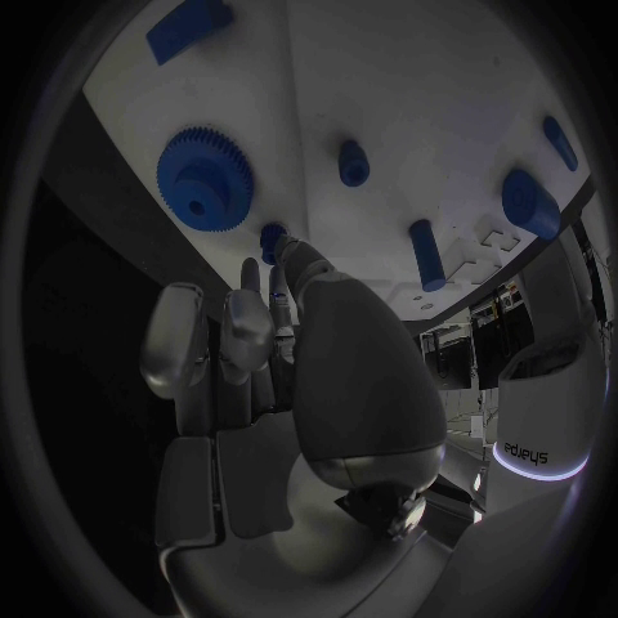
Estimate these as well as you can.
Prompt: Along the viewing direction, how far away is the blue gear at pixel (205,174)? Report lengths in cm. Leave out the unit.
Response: 7

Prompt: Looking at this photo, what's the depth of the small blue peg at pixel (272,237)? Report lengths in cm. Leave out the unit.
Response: 12

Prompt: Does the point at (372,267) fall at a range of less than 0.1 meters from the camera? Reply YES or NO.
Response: NO.

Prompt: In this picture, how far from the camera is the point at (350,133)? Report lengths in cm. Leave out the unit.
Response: 6

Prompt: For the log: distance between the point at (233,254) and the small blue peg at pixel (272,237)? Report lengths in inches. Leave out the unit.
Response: 2

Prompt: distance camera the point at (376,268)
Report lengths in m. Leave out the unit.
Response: 0.18

